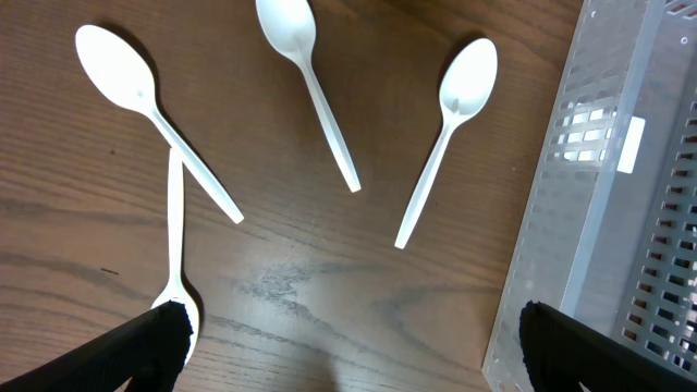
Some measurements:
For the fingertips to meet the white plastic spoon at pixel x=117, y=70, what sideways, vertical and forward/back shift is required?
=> left: 16.6cm, up: 4.4cm, forward: 19.0cm
